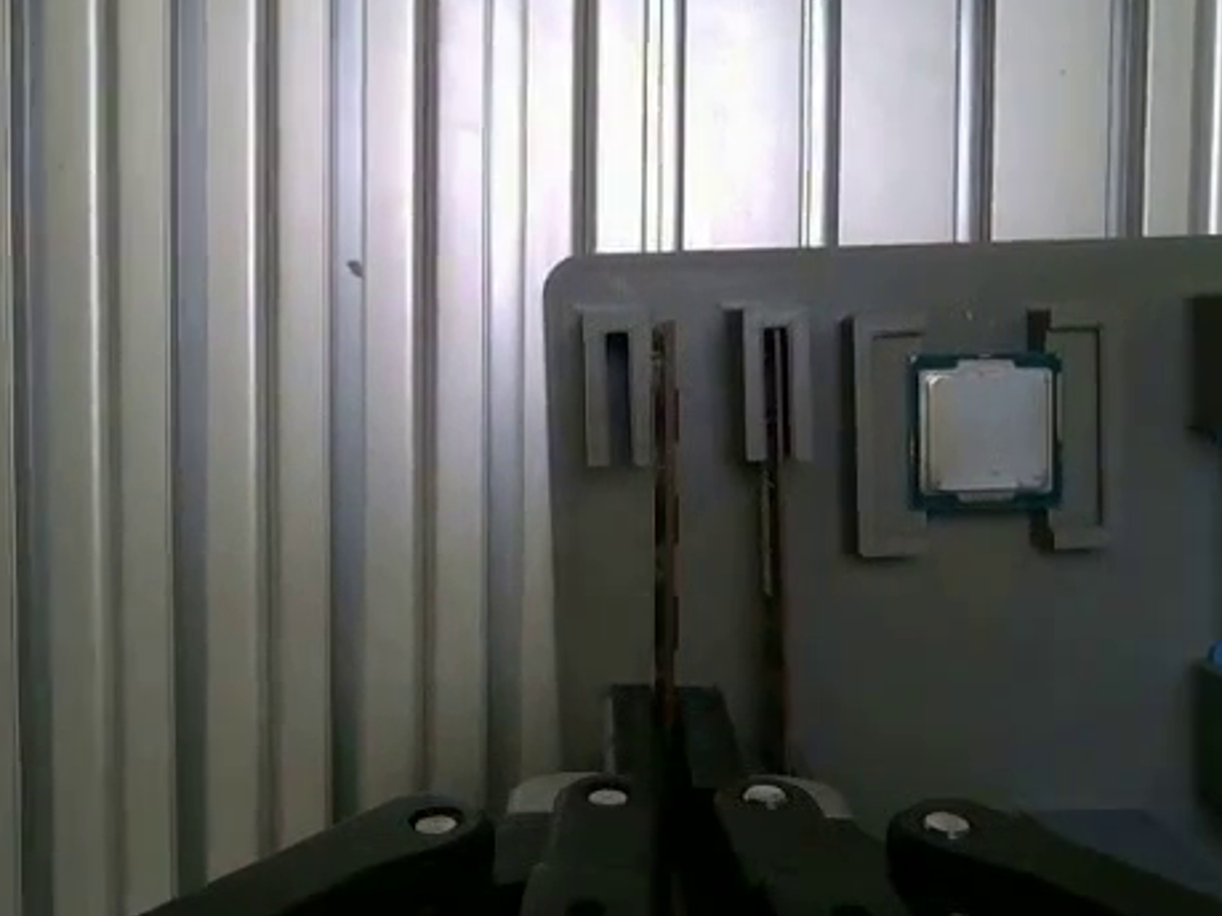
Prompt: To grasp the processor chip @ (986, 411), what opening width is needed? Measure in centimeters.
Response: 3.4 centimeters

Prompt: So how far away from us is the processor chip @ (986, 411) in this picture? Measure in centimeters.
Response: About 24.8 centimeters from the camera.

